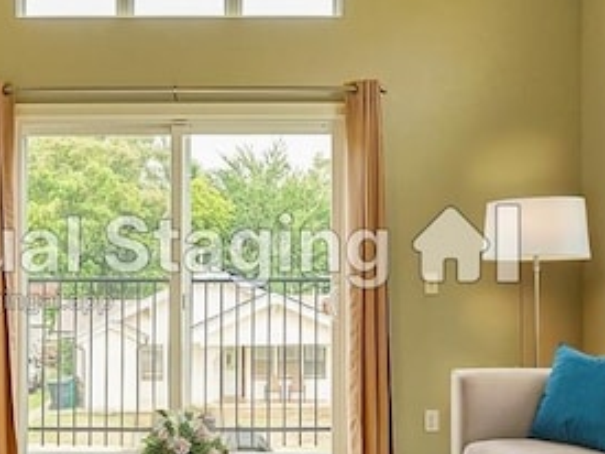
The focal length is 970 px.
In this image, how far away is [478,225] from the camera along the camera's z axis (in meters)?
5.73

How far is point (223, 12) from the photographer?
563 cm

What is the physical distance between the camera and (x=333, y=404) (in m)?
5.70

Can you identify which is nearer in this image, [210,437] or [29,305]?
[210,437]

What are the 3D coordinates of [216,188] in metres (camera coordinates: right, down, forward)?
(-0.50, -0.22, 5.66)

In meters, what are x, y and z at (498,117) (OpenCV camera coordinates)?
(1.10, -0.62, 5.76)

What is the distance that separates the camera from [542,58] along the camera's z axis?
228 inches

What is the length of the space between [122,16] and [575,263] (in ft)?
9.65

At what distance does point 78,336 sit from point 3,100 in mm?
1428

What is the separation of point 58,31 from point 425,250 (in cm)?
244

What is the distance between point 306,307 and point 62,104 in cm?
184

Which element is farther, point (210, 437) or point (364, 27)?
point (364, 27)

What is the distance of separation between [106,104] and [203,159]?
641 mm

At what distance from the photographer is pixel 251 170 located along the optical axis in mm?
5676

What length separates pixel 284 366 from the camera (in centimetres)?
577

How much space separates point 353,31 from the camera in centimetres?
567

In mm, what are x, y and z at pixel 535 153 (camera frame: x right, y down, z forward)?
(1312, -417, 5780)

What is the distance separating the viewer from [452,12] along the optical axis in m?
5.75

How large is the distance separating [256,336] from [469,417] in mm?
1741

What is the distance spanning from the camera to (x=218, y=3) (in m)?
5.64
